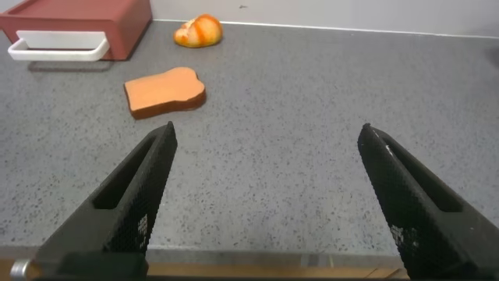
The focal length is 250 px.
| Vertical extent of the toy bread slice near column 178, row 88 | 2.4 cm. |
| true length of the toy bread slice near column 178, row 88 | 11.5 cm. |
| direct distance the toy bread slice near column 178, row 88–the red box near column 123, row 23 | 19.2 cm. |
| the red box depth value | 46.2 cm. |
